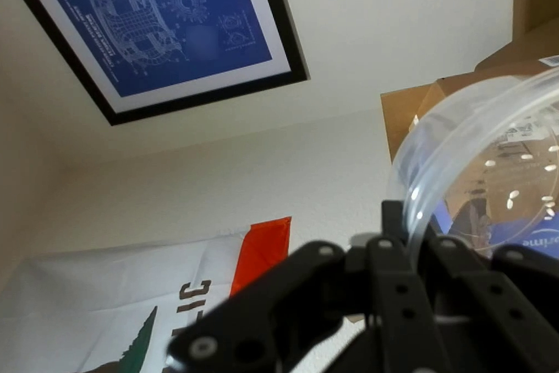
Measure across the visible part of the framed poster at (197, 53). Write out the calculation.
Real span ≈ 78.0 cm
Edge pixels: (61, 53), (300, 53)
Span in the image = 300 − 61 = 239 px
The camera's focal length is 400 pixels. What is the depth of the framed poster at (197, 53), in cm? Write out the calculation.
Depth = focal length × real span / span in the image = 400 × 78.0 / 239 = 130.5 cm
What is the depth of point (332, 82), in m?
1.385
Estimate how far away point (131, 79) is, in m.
1.374
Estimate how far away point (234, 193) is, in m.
1.233
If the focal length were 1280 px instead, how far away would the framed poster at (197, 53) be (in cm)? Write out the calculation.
Depth = focal length × real span / span in the image = 1280 × 78.0 / 239 = 417.7 cm
